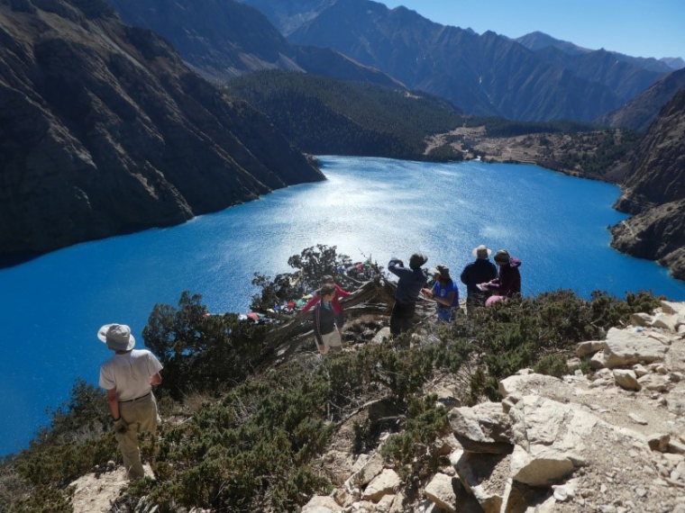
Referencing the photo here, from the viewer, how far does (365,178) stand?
70812 millimetres

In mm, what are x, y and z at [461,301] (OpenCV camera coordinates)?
(2852, 1073, 11492)

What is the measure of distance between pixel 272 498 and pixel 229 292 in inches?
1054

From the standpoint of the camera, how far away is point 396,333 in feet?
25.3

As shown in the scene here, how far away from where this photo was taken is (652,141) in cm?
6938

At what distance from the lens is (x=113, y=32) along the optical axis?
190 ft

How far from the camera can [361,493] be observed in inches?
147

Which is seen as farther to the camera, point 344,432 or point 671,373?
point 344,432

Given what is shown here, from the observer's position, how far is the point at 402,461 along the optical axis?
3758mm

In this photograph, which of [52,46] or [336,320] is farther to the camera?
[52,46]

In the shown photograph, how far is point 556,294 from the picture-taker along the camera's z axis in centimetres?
756

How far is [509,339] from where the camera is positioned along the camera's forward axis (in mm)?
5676

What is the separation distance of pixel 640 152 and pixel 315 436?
84.6m

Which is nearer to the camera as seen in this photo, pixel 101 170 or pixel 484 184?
pixel 101 170

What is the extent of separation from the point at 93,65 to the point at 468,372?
5359cm

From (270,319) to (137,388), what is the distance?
593 cm

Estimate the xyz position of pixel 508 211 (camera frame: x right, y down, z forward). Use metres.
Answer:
(18.44, -5.05, 52.97)

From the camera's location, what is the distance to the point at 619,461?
271 centimetres

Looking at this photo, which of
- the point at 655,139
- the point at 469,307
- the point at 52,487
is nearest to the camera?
the point at 52,487

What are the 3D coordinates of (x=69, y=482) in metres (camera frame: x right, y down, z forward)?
(-3.13, 2.61, 5.49)

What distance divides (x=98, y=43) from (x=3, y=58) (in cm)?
1248

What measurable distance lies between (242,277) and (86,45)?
3379 centimetres

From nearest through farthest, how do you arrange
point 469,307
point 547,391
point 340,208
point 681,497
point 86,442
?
point 681,497
point 547,391
point 86,442
point 469,307
point 340,208
